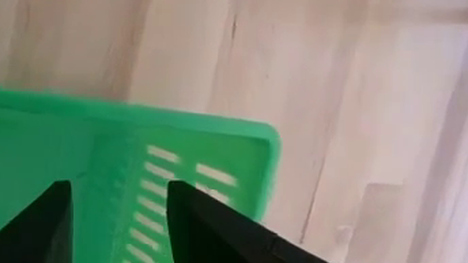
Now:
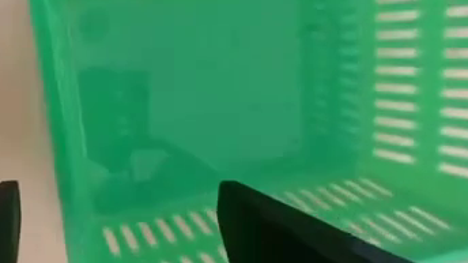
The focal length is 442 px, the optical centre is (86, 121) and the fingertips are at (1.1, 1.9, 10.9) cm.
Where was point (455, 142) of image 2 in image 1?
out of view
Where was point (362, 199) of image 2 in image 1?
out of view
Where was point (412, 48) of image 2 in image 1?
[161, 225]
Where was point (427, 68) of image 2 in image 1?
[165, 249]
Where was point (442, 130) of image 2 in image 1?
out of view
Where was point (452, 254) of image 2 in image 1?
out of view
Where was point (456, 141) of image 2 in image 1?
out of view
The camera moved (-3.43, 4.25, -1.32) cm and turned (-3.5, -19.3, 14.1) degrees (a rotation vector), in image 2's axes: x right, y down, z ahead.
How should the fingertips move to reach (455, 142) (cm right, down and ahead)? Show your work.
In image 1: out of view, so can't triangulate
Estimated depth ≈ 15.4 cm
Right of the camera = (x − centre x) × depth / focal length = (455 − 86) × 15.4 / 442 = 12.9 cm
Down from the camera = (y − centre y) × depth / focal length = (142 − 121) × 15.4 / 442 = 0.7 cm
Offset = (right, down, depth) − fingertips = (12.9, 0.7, 15.4) − (1.1, 1.9, 10.9) = (11.8, -1.2, 4.5) cm
Would the fingertips close on that exact spot? no
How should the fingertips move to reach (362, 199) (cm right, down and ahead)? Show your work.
In image 1: out of view, so can't triangulate
Estimated depth ≈ 17.1 cm
Right of the camera = (x − centre x) × depth / focal length = (362 − 86) × 17.1 / 442 = 10.7 cm
Down from the camera = (y − centre y) × depth / focal length = (199 − 121) × 17.1 / 442 = 3.0 cm
Offset = (right, down, depth) − fingertips = (10.7, 3.0, 17.1) − (1.1, 1.9, 10.9) = (9.6, 1.1, 6.2) cm
Would the fingertips close on that exact spot? no
